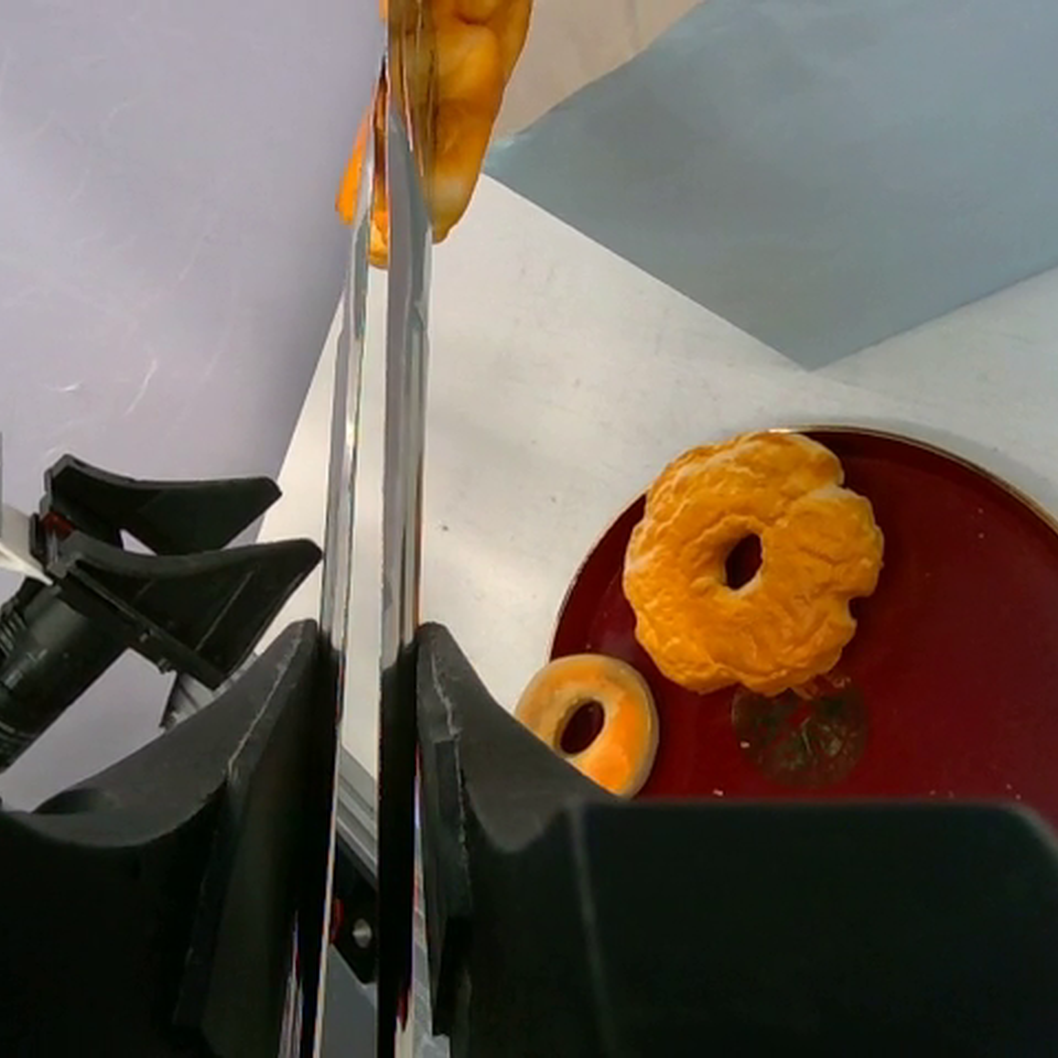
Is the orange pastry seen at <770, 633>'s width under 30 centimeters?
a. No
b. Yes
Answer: b
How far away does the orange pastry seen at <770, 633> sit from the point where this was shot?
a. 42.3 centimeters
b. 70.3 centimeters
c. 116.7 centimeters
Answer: a
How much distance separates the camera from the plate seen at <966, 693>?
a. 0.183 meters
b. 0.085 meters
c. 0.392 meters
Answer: c
